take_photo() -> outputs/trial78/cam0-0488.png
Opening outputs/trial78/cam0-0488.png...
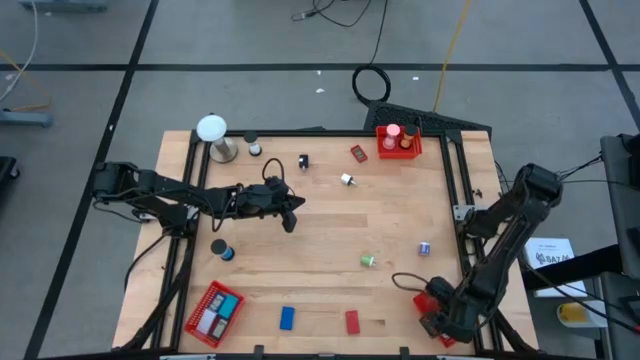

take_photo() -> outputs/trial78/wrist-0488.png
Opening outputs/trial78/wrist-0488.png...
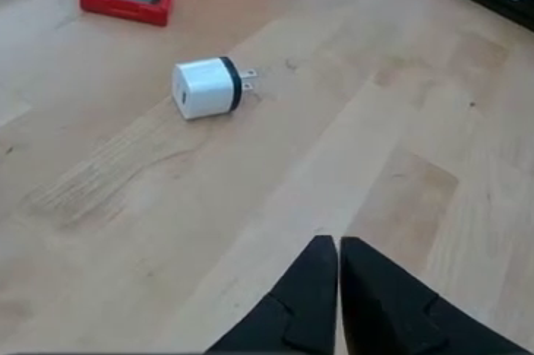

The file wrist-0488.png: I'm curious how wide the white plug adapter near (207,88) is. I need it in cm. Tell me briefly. The white plug adapter near (207,88): about 3.2 centimeters.
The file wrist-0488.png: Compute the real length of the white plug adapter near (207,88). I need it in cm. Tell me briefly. Looks like 4.5 centimeters.
